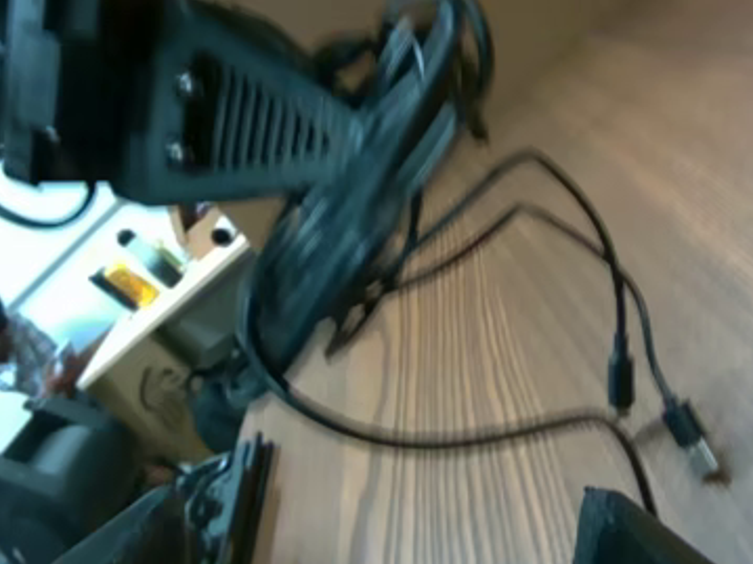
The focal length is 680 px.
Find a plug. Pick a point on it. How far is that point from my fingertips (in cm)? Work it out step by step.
Where the fingertips would meet: pixel (390, 520), depth ≈ 9.5 cm
Plug: pixel (680, 416), depth ≈ 29.7 cm
Ahead = object depth - fingertip depth = 29.7 - 9.5 = 20.2 cm
Right of the fingertips ≈ 12.7 cm
Down from the fingertips ≈ 2.9 cm
Total distance = sqrt(ahead^2 + right^2 + down^2) = sqrt(20.2^2 + 12.7^2 + 2.9^2) = 24.0 cm
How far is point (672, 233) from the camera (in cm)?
40.5
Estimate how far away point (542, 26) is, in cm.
81.5
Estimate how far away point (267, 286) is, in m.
0.202
